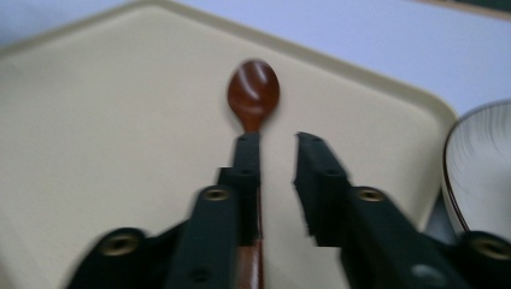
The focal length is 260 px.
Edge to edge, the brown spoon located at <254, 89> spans four centimetres.
